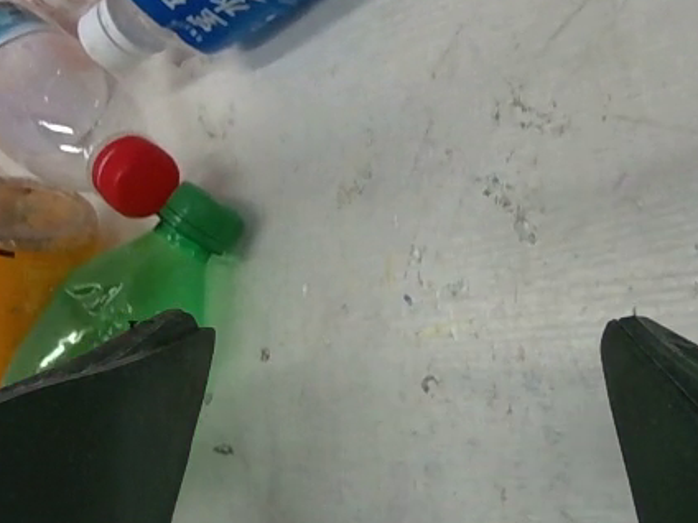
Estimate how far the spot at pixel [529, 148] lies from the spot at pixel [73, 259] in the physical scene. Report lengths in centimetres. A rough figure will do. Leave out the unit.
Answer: 20
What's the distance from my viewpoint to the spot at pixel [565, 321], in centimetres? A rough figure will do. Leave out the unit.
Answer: 23
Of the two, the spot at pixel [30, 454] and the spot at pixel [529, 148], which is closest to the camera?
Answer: spot at pixel [30, 454]
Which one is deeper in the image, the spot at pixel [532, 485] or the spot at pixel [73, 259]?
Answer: spot at pixel [73, 259]
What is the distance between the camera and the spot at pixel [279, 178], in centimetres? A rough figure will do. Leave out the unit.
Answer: 30
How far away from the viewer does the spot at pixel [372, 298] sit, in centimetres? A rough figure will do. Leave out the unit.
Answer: 27
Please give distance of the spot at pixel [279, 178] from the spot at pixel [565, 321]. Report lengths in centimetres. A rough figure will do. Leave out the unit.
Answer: 14
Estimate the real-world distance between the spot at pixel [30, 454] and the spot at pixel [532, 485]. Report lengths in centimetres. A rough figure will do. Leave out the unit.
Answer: 18
